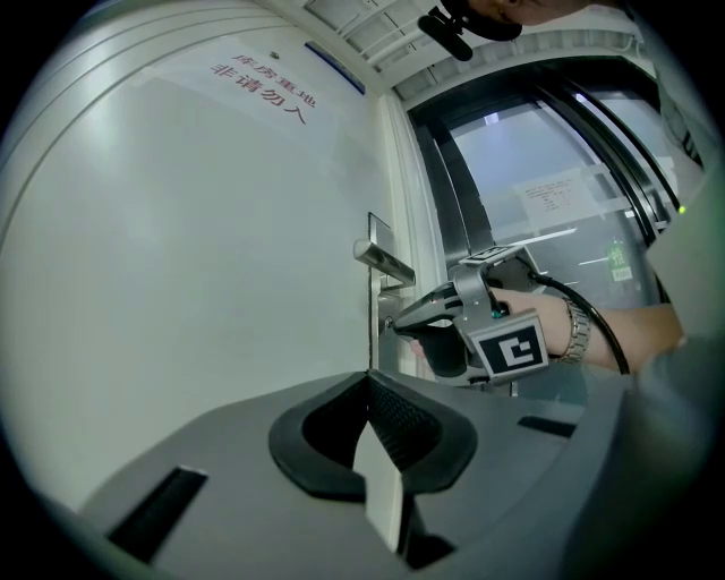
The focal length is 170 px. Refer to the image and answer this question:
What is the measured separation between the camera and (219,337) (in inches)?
4.32

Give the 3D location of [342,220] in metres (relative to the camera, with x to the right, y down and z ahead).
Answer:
(-0.028, -0.100, 0.240)

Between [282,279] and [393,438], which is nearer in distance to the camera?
[393,438]

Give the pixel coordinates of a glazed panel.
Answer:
(545, 158)

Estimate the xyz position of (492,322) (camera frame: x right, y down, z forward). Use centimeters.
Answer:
(9.7, 2.5, 10.8)

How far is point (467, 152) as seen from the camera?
2.139 feet

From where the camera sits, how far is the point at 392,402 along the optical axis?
0.269 feet

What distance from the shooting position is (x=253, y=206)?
14.4 centimetres

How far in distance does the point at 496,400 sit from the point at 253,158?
0.286m

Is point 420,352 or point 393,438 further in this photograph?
point 420,352

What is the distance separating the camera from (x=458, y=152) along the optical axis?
68.0 centimetres

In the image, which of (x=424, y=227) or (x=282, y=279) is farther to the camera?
(x=424, y=227)

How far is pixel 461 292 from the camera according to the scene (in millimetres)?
150

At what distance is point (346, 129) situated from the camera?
28.6 centimetres

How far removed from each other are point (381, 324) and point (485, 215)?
2.188 ft

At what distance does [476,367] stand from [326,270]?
0.192m

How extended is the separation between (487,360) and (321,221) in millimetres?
231

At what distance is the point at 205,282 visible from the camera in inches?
4.23
